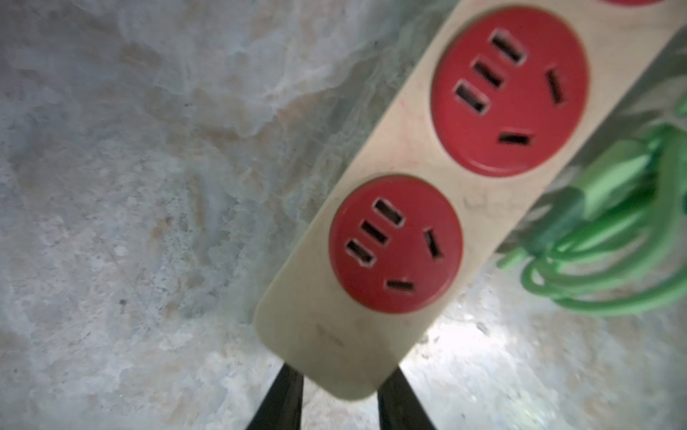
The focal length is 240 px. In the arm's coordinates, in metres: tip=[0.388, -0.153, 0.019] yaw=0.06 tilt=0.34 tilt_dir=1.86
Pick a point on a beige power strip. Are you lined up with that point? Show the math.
Beige power strip: pixel (623, 30)
Where the gripper would land: (341, 338)
Offset right in the picture ≈ 0.075 m
Offset up in the picture ≈ 0.099 m
Picture right, in the arm's axes = (cos(yaw), sin(yaw)) = (cos(0.06), sin(0.06)) = (0.998, 0.060)
Picture up, in the arm's axes = (-sin(yaw), cos(yaw)) = (-0.060, 0.998)
Move = offset right * picture right + offset up * picture up = 0.075 * (0.998, 0.060) + 0.099 * (-0.060, 0.998) = (0.069, 0.103) m
New position = tip + move = (0.388, -0.153) + (0.069, 0.103) = (0.457, -0.050) m
Length of the move = sqrt(0.069^2 + 0.103^2) = 0.124 m
Lined up (within 0.02 m)? 0.124 >= 0.02, so no
